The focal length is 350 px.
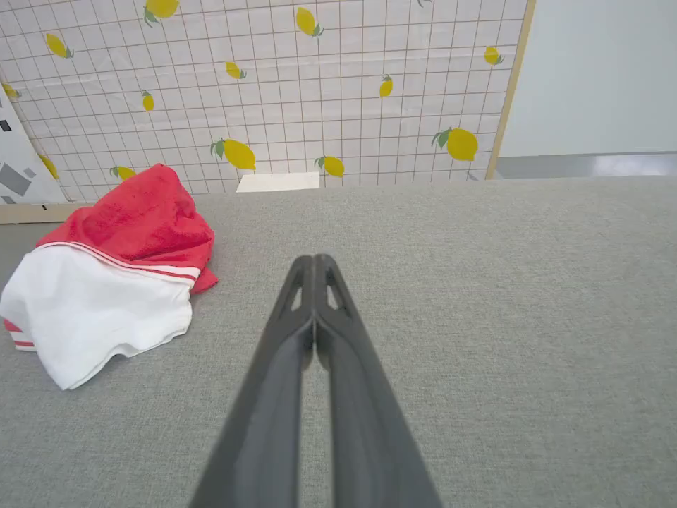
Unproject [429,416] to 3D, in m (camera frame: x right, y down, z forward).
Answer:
(0.054, 0.096, 0.212)

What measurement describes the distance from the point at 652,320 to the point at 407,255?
0.590 ft

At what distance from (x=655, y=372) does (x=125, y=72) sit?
1031mm

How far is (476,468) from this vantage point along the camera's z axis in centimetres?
19.2

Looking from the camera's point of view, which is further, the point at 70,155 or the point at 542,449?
the point at 70,155

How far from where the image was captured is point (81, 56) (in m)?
0.727

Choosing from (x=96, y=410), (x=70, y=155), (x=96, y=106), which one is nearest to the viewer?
(x=96, y=410)

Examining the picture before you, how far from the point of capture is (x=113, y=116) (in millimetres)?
825

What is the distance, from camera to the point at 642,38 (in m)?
0.958

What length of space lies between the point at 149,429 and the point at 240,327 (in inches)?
3.49

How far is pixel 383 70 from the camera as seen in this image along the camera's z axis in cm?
80.3

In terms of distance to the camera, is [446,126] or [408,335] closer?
[408,335]

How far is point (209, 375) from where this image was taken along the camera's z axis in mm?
232

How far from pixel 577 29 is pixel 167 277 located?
47.43 inches

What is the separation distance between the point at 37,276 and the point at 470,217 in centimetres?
38.5

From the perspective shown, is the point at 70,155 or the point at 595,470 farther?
the point at 70,155

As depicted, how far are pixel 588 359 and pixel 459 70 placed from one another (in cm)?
77.0

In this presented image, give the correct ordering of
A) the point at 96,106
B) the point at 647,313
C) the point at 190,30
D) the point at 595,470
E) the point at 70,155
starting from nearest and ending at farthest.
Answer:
the point at 595,470, the point at 647,313, the point at 190,30, the point at 96,106, the point at 70,155

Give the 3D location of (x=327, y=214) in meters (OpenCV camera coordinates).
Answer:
(-0.013, -0.046, 0.387)

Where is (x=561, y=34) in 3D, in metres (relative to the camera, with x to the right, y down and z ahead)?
(0.602, -0.592, 0.943)

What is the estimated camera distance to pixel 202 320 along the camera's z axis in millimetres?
267

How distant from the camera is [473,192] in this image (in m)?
0.426

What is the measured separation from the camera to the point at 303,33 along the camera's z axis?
0.740m
